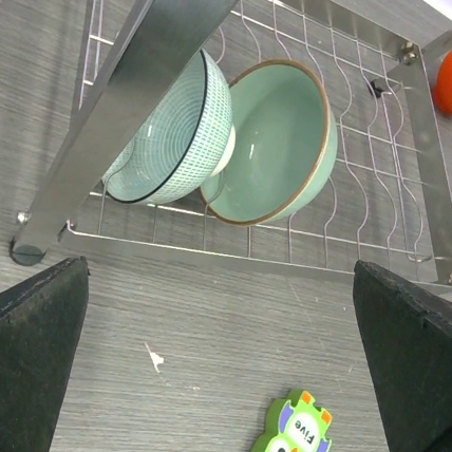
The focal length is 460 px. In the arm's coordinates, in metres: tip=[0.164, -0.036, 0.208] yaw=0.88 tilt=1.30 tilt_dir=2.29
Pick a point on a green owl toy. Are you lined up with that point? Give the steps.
Green owl toy: pixel (294, 444)
Spot straight below the gripper: (71, 337)
Offset right in the image ~ 0.171 m
Offset up in the image ~ -0.070 m
Image right, in the arm's axes = (cos(yaw), sin(yaw)) = (cos(0.88), sin(0.88)) = (0.637, 0.771)
Image up, in the arm's axes = (-sin(yaw), cos(yaw)) = (-0.771, 0.637)
Move = offset right * image right + offset up * image up = 0.171 * (0.637, 0.771) + (-0.070) * (-0.771, 0.637) = (0.163, 0.087) m
Target = tip + move = (0.164, -0.036) + (0.163, 0.087) = (0.327, 0.051) m
Length of the move = sqrt(0.163**2 + 0.087**2) = 0.185 m
Lined up (within 0.02 m)? 0.185 >= 0.02, so no
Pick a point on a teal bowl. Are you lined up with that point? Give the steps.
Teal bowl: pixel (268, 183)
Spot straight below the gripper: (71, 337)
Offset right in the image ~ 0.094 m
Offset up in the image ~ 0.098 m
Image right, in the arm's axes = (cos(yaw), sin(yaw)) = (cos(0.88), sin(0.88)) = (0.637, 0.771)
Image up, in the arm's axes = (-sin(yaw), cos(yaw)) = (-0.771, 0.637)
Move = offset right * image right + offset up * image up = 0.094 * (0.637, 0.771) + 0.098 * (-0.771, 0.637) = (-0.016, 0.135) m
Target = tip + move = (0.164, -0.036) + (-0.016, 0.135) = (0.148, 0.099) m
Length of the move = sqrt((-0.016)**2 + 0.135**2) = 0.136 m
Lined up (within 0.02 m)? 0.136 >= 0.02, so no
